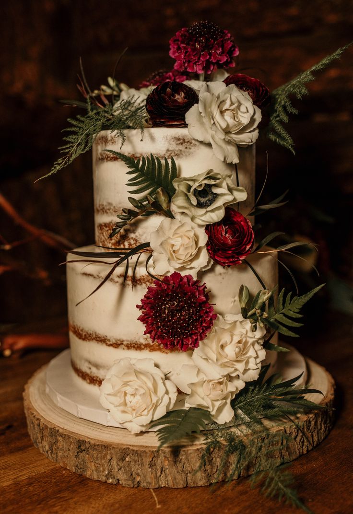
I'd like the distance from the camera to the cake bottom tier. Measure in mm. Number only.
727
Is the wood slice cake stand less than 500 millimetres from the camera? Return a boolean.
false
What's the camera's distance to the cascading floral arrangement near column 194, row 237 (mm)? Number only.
686
